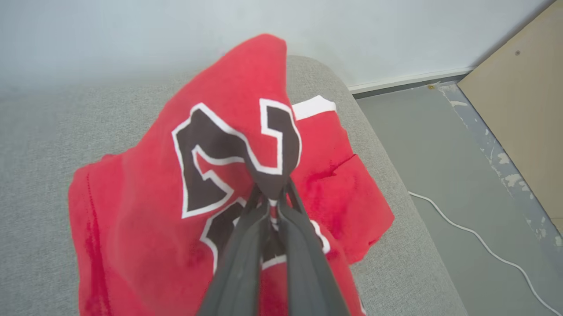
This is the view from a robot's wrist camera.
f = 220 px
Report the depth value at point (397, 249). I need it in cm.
Approximately 21.7 cm
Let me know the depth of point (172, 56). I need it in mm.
Approximately 383 mm
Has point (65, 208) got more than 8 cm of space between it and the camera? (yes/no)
Yes
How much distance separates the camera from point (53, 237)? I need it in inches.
Approximately 6.7 in
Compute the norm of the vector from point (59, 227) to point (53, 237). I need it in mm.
Approximately 9 mm
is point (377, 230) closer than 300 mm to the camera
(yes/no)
Yes
